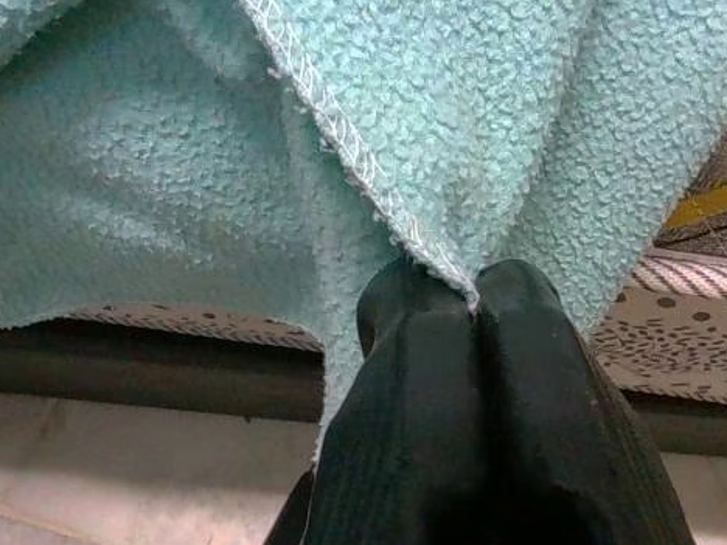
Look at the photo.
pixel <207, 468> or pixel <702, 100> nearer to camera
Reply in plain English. Looks like pixel <702, 100>.
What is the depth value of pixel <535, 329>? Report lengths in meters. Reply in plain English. Maybe 0.070 meters.
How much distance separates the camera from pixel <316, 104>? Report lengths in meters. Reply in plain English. Maybe 0.081 meters.
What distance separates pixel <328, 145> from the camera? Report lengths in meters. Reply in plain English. Roughly 0.086 meters.
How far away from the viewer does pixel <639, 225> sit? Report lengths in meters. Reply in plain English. It's 0.117 meters away.
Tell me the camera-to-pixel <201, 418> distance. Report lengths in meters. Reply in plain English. 0.511 meters, roughly.
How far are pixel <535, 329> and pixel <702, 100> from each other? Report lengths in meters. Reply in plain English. Just about 0.063 meters.
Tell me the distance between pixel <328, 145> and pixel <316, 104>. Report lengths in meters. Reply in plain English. approx 0.007 meters
